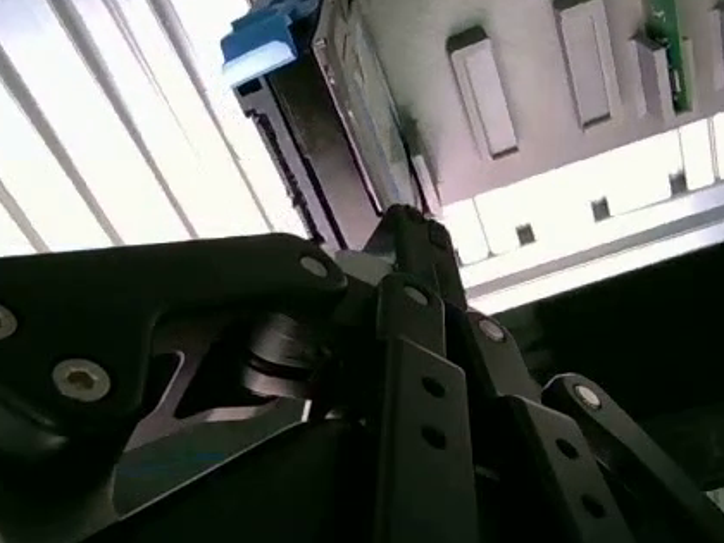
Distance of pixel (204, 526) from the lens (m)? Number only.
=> 0.067
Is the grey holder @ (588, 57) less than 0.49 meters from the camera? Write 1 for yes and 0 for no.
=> 1
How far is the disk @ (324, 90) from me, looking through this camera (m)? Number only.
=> 0.158
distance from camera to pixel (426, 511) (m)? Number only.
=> 0.072
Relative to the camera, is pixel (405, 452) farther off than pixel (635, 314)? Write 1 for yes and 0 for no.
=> 0
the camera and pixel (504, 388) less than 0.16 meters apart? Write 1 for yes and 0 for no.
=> 1
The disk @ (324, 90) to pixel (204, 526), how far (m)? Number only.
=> 0.113
